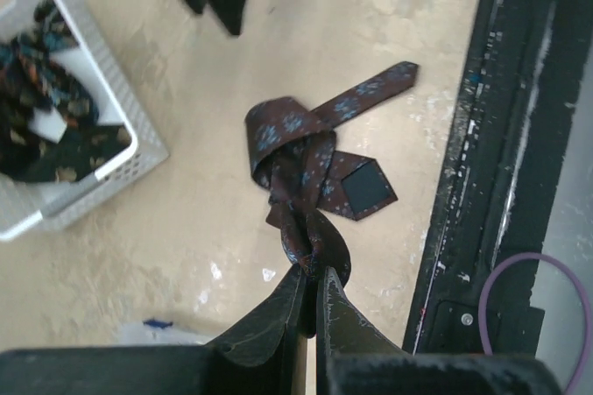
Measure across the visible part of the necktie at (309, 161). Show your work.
Real span ≈ 16.9 cm
Edge pixels: (249, 152), (383, 174)
Span in the image = √((383 - 249)² + (174 - 152)²) = 136 px
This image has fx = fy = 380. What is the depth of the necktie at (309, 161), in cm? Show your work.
Distance from the camera = focal length × real span / span in the image = 380 × 16.9 / 136 = 47.2 cm
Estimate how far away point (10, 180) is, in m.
0.478
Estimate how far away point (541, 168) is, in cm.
43.3
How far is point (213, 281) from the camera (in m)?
0.485
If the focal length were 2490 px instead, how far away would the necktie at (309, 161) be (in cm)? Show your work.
Distance from the camera = focal length × real span / span in the image = 2490 × 16.9 / 136 = 309.4 cm
